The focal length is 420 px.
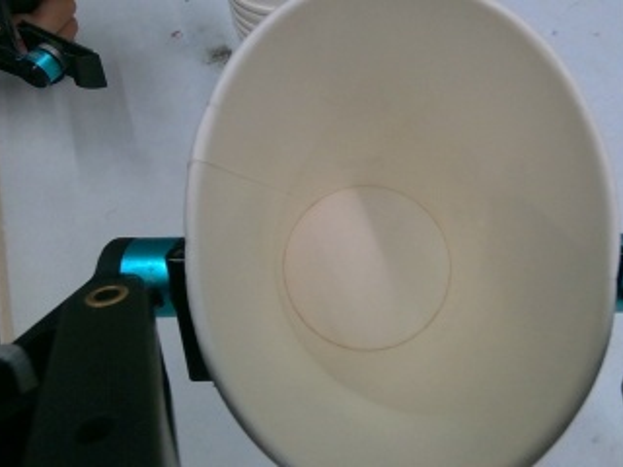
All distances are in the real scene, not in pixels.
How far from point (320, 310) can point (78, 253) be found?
202mm

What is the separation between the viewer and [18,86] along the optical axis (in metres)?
0.337

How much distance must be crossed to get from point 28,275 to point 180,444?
0.135m

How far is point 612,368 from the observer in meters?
0.190

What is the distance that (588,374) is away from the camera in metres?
0.067

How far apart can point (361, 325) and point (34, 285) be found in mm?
218

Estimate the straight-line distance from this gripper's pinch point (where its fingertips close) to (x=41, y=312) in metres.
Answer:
0.207

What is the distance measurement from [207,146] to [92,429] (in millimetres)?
44

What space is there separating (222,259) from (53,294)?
209mm

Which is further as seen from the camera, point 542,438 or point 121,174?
point 121,174

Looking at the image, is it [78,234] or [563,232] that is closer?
[563,232]

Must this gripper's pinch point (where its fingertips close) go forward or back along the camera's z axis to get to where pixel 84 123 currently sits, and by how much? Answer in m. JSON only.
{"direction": "forward", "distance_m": 0.199}

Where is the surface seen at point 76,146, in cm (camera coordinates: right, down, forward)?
(-15.9, -5.9, 29.9)

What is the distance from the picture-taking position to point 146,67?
33.7 cm

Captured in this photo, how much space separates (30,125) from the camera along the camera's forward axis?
0.315 m

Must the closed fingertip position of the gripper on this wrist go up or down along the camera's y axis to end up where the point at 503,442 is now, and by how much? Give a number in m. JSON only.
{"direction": "down", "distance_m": 0.028}

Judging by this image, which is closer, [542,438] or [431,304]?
[542,438]

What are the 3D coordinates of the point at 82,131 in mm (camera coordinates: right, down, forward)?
(-159, -71, 307)

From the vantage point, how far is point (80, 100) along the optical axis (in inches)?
12.75

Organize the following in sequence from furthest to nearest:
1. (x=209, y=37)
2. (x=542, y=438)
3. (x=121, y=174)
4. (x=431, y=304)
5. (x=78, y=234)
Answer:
(x=209, y=37)
(x=121, y=174)
(x=78, y=234)
(x=431, y=304)
(x=542, y=438)

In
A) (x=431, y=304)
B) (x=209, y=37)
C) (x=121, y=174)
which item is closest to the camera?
(x=431, y=304)

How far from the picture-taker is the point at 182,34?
0.357 metres

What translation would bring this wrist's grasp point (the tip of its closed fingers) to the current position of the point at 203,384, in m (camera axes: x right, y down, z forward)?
(-0.069, 0.066, 0.097)

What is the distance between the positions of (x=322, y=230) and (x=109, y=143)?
0.801 feet

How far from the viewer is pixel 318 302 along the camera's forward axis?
105 millimetres

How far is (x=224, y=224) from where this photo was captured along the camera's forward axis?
3.04 inches

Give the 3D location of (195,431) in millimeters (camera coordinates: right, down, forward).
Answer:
(-53, 91, 198)
